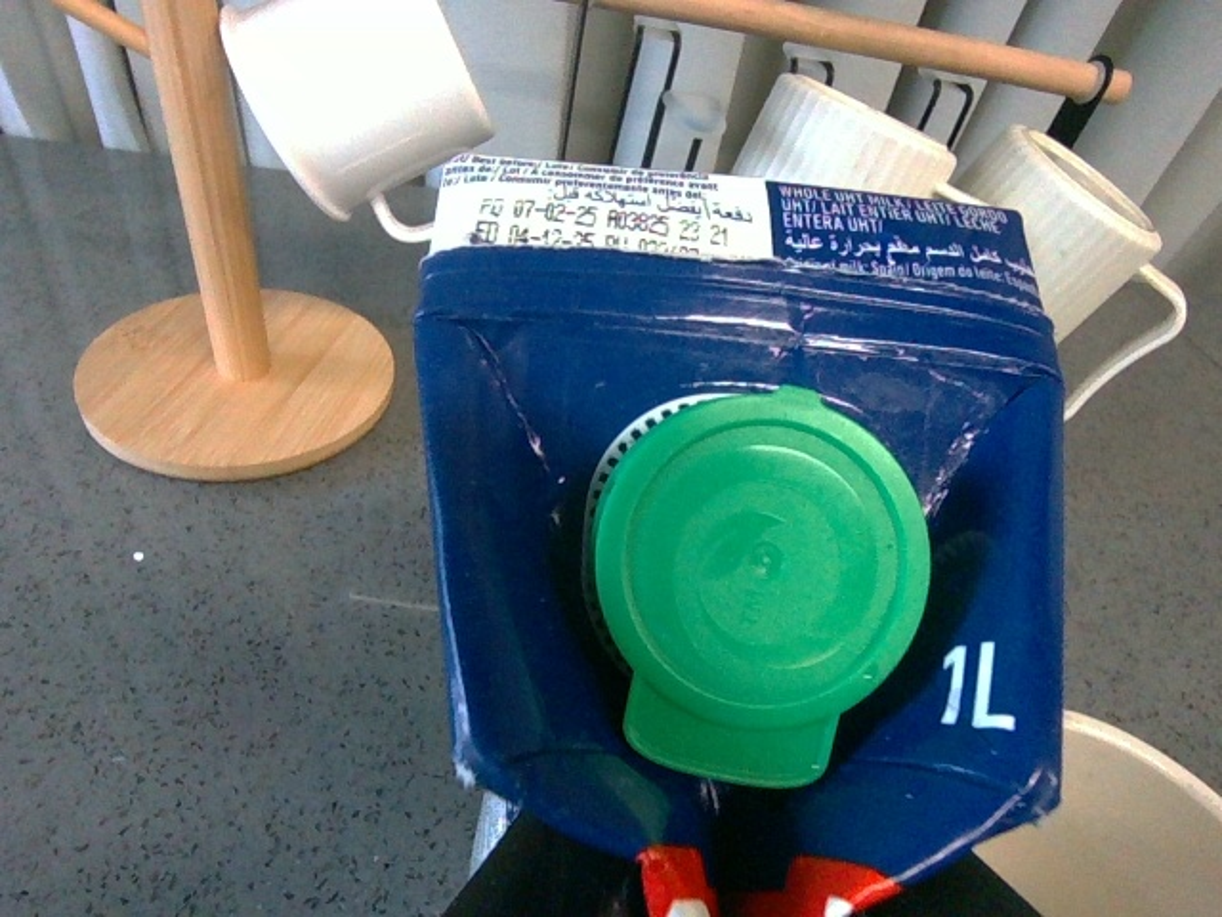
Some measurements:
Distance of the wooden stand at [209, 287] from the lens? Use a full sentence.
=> The wooden stand at [209, 287] sits 29.5 cm from the camera.
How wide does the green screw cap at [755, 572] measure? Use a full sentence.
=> The real width of the green screw cap at [755, 572] is roughly 2.9 cm.
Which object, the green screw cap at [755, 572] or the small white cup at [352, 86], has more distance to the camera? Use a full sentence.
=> Seen from the camera, of the green screw cap at [755, 572] and the small white cup at [352, 86] the further one is the small white cup.
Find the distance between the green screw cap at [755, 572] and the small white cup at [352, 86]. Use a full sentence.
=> The distance of the green screw cap at [755, 572] from the small white cup at [352, 86] is about 23.4 cm.
